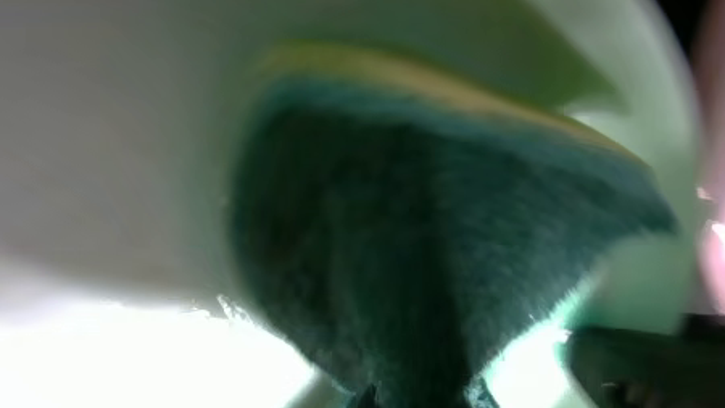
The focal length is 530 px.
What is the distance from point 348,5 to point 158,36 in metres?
0.027

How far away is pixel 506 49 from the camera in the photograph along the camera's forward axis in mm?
90

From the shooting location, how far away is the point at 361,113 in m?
0.083

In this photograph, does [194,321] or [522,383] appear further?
[522,383]

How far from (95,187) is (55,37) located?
22mm

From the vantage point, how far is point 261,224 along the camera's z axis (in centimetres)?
8.9

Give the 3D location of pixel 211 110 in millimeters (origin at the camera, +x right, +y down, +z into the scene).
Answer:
(-23, -14, 83)

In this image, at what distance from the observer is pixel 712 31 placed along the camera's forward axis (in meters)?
0.098

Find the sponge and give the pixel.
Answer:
[426,242]

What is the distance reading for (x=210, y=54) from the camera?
7.8 cm

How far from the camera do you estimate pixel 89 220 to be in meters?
0.085

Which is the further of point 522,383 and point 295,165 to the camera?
point 522,383

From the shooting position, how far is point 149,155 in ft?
0.273

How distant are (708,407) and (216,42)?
108mm

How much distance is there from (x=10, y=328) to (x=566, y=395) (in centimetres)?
12.7

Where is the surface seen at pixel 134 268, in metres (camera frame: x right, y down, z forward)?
(-0.038, 0.011, 0.090)

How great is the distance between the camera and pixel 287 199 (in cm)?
8.7

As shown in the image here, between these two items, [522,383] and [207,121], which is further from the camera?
[522,383]
